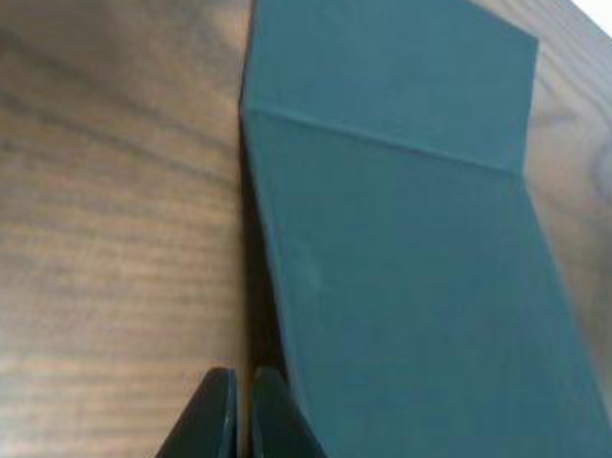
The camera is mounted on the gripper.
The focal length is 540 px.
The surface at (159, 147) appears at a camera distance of 166 mm.
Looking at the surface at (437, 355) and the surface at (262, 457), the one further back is the surface at (437, 355).
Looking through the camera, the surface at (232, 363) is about 197 mm away.
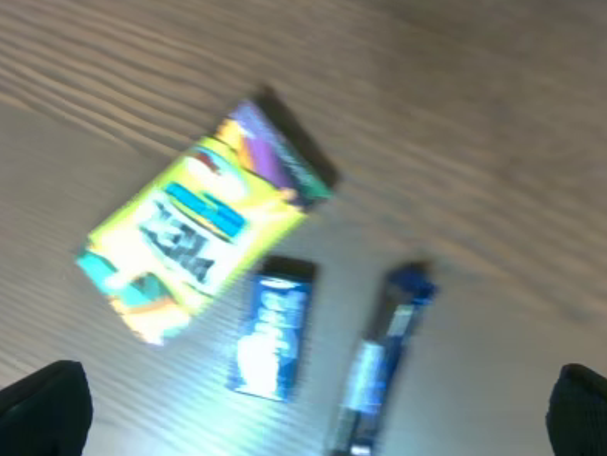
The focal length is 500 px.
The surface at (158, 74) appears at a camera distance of 338 mm.
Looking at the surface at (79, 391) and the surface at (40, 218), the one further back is the surface at (40, 218).
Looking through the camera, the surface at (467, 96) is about 316 mm away.
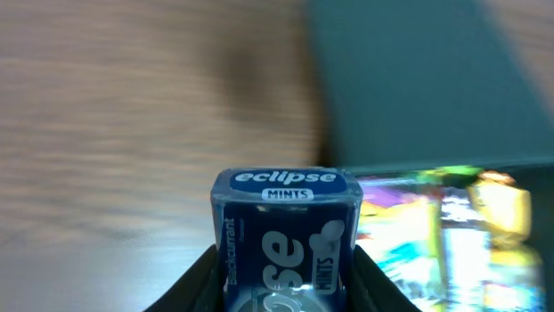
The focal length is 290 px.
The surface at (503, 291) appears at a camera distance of 234 mm.
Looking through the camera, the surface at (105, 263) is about 235 mm away.
